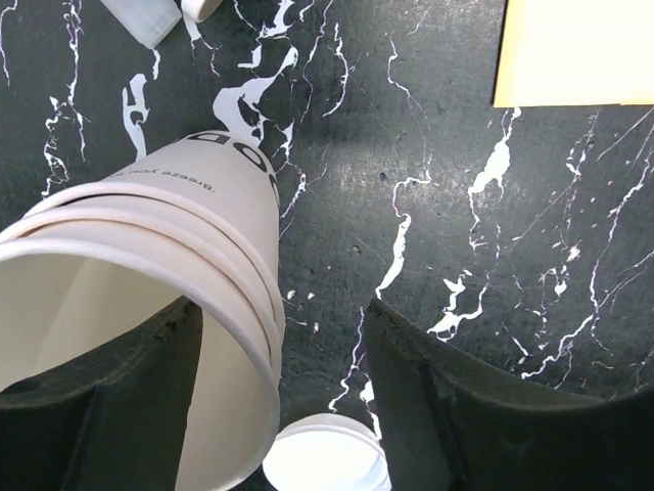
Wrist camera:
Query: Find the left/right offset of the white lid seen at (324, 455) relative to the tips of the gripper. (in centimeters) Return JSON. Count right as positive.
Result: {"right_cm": 2.9}
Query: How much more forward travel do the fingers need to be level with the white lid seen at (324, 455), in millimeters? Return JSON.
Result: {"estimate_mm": 9}
